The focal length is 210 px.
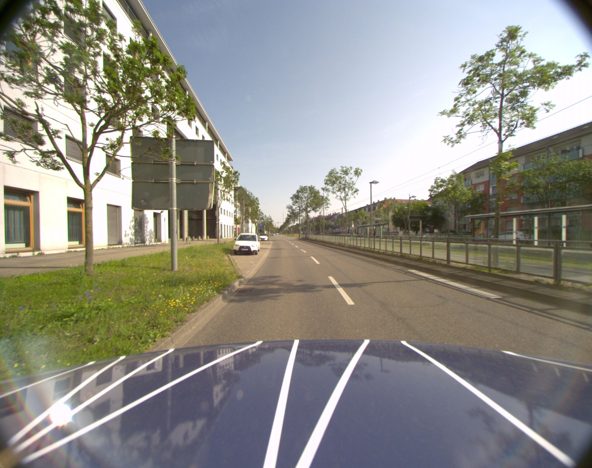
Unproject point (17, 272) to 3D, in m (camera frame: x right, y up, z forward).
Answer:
(-9.34, -1.20, 6.95)

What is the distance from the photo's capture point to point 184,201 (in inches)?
289

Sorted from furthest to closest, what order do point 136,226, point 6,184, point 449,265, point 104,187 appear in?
point 136,226 > point 104,187 > point 6,184 > point 449,265

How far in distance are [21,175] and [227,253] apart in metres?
10.2

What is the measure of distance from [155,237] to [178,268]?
627 inches

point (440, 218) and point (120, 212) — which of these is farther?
point (440, 218)

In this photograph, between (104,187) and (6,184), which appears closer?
(6,184)

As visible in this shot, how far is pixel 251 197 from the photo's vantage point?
29.8 m

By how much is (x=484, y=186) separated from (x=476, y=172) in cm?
349

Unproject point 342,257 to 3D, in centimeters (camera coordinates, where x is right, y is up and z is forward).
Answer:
(283, -131, 1289)

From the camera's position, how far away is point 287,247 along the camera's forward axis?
22.8 meters

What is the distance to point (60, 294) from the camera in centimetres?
433

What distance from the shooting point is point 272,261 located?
1263cm

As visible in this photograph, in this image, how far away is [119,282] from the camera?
5.73 m

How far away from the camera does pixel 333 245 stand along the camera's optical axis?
71.2 ft

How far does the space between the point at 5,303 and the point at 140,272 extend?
10.0ft

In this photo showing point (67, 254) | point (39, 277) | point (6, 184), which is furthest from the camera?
point (67, 254)

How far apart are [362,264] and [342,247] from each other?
870 cm

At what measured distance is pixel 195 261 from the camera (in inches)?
394

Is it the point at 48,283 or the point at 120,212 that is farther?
the point at 120,212

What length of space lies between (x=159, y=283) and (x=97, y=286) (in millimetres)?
1280

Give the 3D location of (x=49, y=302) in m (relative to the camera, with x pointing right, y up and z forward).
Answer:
(-4.85, -1.29, 4.08)

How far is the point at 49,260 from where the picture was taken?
9.76 metres
